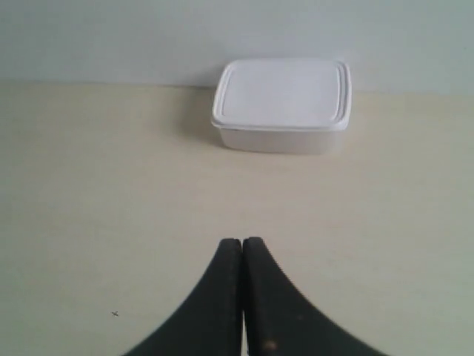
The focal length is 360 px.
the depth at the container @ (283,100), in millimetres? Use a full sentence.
Measured from the camera, the container @ (283,100) is 508 mm away.
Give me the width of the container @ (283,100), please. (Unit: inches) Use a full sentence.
The breadth of the container @ (283,100) is about 7.4 in.
